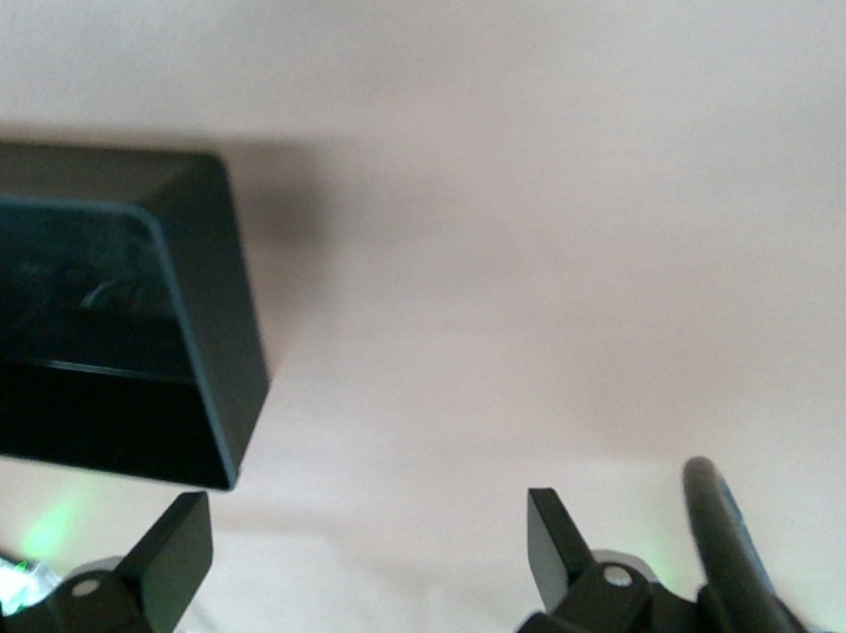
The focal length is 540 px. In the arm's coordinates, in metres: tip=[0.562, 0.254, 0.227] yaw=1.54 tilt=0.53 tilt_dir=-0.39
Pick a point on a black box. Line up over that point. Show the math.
Black box: at (110, 351)
Where the gripper would land: (455, 192)
Gap right in the picture ≈ -0.305 m
Gap up in the picture ≈ -0.171 m
Picture right, in the arm's axes = (cos(yaw), sin(yaw)) = (cos(1.54), sin(1.54)) = (0.031, 1.000)
Picture up, in the arm's axes = (-sin(yaw), cos(yaw)) = (-1.000, 0.031)
Move = gap right × picture right + gap up × picture up = -0.305 × (0.031, 1.000) + (-0.171) × (-1.000, 0.031) = (0.162, -0.310) m
Target = tip + move = (0.562, 0.254) + (0.162, -0.310) = (0.724, -0.056) m
Distance to move = √(0.162² + (-0.310)²) = 0.350 m
Lined up to begin with (within 0.02 m)? 0.350 ≥ 0.02, so no
